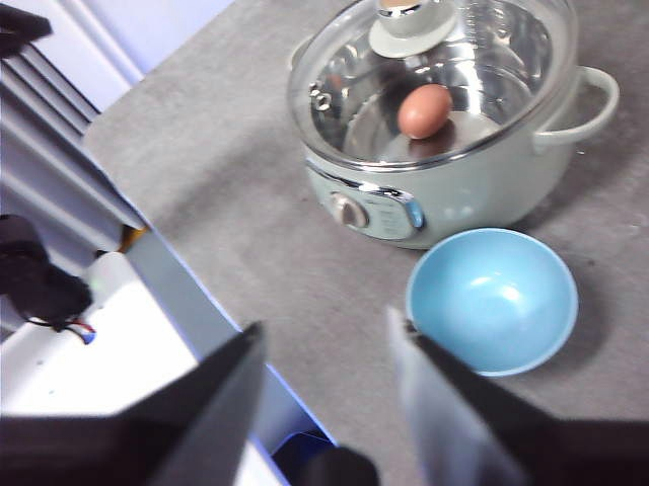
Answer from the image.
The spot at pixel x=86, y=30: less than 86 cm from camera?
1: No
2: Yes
1: No

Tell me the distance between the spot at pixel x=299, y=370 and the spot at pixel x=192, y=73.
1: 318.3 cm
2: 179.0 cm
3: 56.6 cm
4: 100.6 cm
3: 56.6 cm

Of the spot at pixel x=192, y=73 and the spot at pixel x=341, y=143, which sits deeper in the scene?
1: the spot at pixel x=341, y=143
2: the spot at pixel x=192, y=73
2: the spot at pixel x=192, y=73

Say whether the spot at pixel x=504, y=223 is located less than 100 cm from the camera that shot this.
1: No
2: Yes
2: Yes

